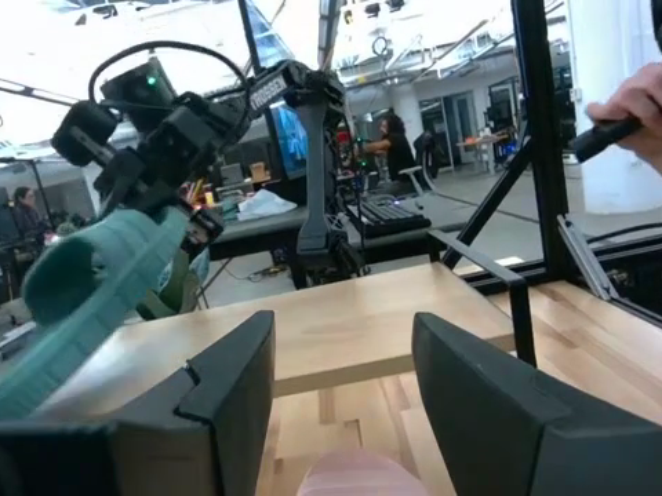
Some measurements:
1. By how much, and which way, is the light plank @ [384, 324] off to the side of the gripper (inches)?
2.3 in to the right to line up with the light plank @ [384, 324].
2. Give the depth of the light plank @ [384, 324] relative to the camera. In inches, please.
It's about 15.2 in away.
